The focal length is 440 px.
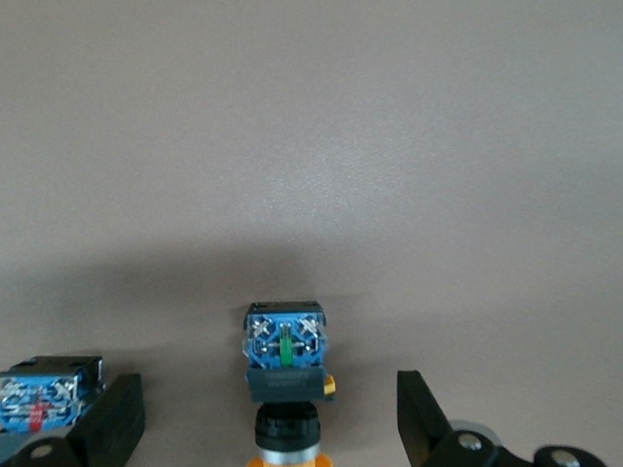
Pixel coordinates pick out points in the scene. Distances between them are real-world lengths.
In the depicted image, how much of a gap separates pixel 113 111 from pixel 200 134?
0.140 ft

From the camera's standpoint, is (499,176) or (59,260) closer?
(59,260)

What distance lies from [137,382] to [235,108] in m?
0.131

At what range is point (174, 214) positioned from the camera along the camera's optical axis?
0.683ft

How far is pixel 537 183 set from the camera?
0.741 ft

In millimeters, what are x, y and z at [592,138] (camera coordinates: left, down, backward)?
(-147, -50, -228)

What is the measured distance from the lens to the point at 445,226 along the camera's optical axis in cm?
22.2

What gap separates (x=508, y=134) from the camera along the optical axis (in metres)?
0.224

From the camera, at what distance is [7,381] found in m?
0.183

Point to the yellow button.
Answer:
(287,394)

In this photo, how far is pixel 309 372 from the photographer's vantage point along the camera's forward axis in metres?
0.187

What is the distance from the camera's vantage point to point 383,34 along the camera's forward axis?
0.216 m

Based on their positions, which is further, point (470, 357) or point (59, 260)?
point (470, 357)

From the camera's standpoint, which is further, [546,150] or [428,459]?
[546,150]

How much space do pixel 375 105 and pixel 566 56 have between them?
0.344ft

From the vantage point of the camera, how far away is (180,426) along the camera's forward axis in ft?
0.694

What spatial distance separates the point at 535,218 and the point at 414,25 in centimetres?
11.7

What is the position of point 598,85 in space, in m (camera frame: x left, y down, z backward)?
(-0.151, -0.078, -0.228)
